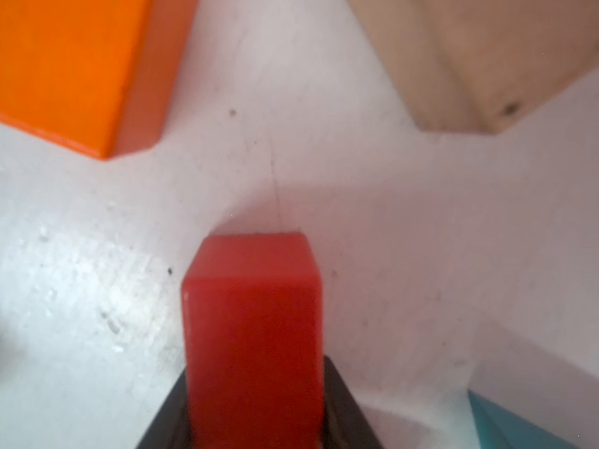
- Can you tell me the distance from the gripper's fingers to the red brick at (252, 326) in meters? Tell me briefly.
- About 0.040 m.
